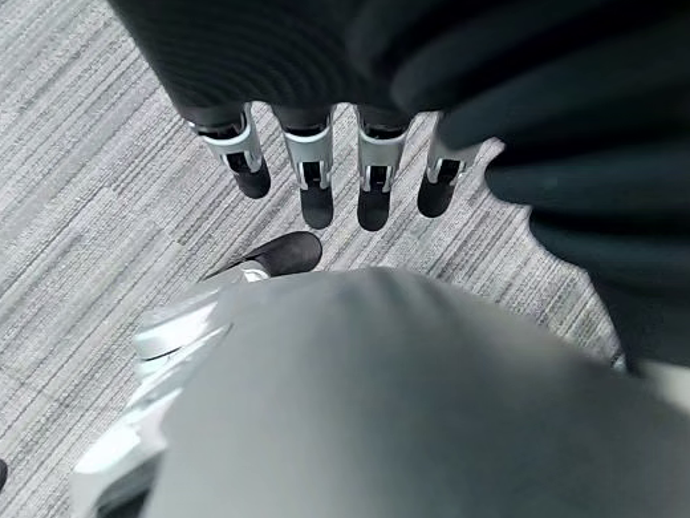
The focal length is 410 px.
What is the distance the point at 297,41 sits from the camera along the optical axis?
69 millimetres

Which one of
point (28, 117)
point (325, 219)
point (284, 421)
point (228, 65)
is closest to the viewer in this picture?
point (228, 65)

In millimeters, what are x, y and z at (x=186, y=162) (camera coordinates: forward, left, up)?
(533, 200, 121)

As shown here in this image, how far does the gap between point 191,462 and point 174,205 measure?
46.2cm

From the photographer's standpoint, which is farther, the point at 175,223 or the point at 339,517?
the point at 175,223

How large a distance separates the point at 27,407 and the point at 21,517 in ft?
0.423

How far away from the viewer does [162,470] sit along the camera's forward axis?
11.8 centimetres

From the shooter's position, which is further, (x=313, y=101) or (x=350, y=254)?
(x=350, y=254)

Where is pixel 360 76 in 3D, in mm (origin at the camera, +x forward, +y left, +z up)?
(76, -3, 33)

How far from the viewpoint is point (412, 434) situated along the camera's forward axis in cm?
9.7

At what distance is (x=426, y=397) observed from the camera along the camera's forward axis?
10.7 centimetres

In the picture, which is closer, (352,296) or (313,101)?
(313,101)

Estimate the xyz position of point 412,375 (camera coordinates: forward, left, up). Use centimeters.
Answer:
(11.7, -1.9, -3.4)

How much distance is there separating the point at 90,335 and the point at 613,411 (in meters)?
0.554

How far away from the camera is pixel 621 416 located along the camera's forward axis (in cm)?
8.5

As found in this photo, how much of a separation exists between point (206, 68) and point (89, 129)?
0.536 meters

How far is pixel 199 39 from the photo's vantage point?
7.1cm

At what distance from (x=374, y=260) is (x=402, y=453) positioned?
480 mm

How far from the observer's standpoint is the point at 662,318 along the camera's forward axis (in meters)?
0.061

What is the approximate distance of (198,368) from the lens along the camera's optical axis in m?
0.198

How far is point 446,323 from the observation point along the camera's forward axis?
13.8cm

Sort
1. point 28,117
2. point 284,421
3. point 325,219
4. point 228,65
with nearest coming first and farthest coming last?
1. point 228,65
2. point 284,421
3. point 325,219
4. point 28,117

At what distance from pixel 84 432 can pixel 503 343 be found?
548 millimetres
